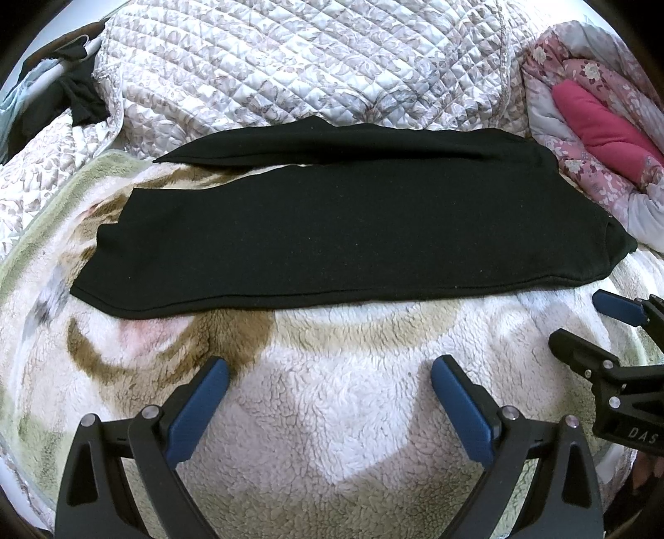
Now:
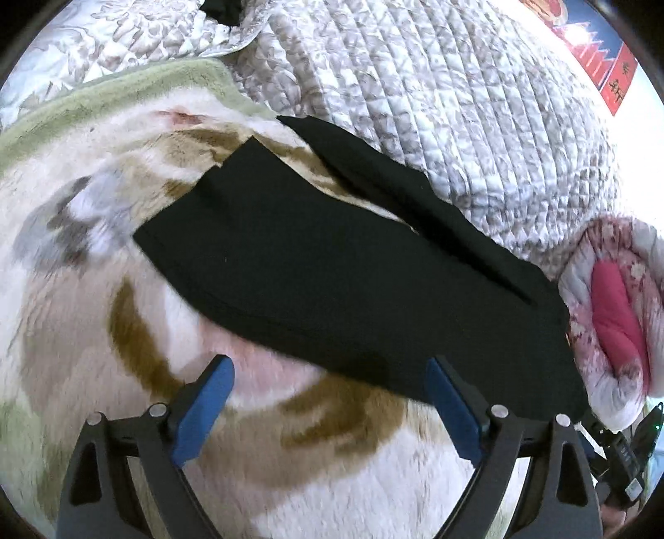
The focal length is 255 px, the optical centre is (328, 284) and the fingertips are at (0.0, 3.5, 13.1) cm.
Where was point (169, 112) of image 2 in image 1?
[87, 209]
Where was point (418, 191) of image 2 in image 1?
[308, 132]
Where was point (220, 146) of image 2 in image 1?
[114, 209]
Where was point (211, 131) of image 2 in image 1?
[104, 205]
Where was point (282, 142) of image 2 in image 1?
[161, 176]
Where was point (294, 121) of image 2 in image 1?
[170, 154]
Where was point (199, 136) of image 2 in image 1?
[97, 213]
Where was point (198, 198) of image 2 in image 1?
[102, 250]
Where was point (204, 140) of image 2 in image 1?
[101, 213]
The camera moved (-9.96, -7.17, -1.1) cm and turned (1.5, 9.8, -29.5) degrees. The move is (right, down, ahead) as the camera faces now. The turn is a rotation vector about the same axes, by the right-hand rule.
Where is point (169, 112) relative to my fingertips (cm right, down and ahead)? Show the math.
Same point in image 1: (87, 209)
Lens distortion: too large to triangulate
Estimated depth ≈ 17.3 cm
Right of the camera ≈ -15.7 cm
Down from the camera ≈ -17.1 cm
Offset = (right, down, depth) - fingertips = (-15.7, -17.1, 17.3) - (0.0, 3.5, 13.1) = (-15.7, -20.6, 4.2) cm
Is that point where the fingertips would close? no
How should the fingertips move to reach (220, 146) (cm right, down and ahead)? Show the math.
Same point in image 1: (114, 209)
Lens distortion: too large to triangulate
Estimated depth ≈ 16.4 cm
Right of the camera ≈ -8.3 cm
Down from the camera ≈ -10.8 cm
Offset = (right, down, depth) - fingertips = (-8.3, -10.8, 16.4) - (0.0, 3.5, 13.1) = (-8.3, -14.3, 3.3) cm
Is that point where the fingertips would close? no
